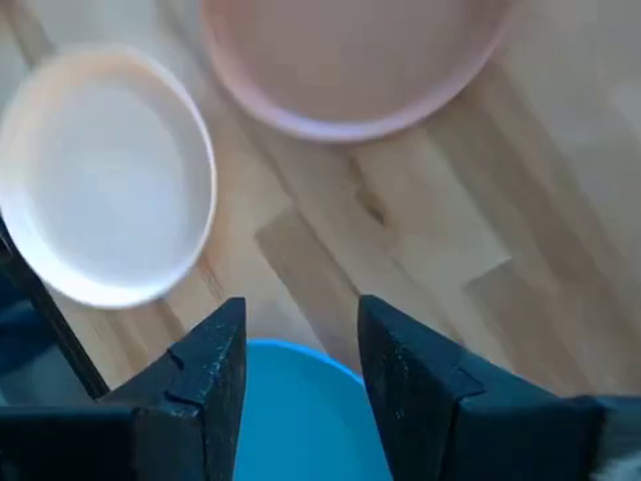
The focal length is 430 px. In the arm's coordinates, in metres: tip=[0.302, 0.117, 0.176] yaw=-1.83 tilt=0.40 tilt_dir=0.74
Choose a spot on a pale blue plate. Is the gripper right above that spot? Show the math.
Pale blue plate: pixel (310, 438)
Spot straight below the gripper: (375, 230)
Offset right in the picture ≈ -0.040 m
Offset up in the picture ≈ -0.158 m
Picture right, in the arm's axes = (cos(yaw), sin(yaw)) = (cos(-1.83), sin(-1.83)) = (-0.256, -0.967)
Picture up, in the arm's axes = (-sin(yaw), cos(yaw)) = (0.967, -0.256)
Move = offset right * picture right + offset up * picture up = -0.040 * (-0.256, -0.967) + (-0.158) * (0.967, -0.256) = (-0.143, 0.079) m
New position = tip + move = (0.302, 0.117) + (-0.143, 0.079) = (0.159, 0.196) m
Distance to move = sqrt((-0.143)^2 + 0.079^2) = 0.163 m
Lined up (within 0.02 m)? 0.163 >= 0.02, so no
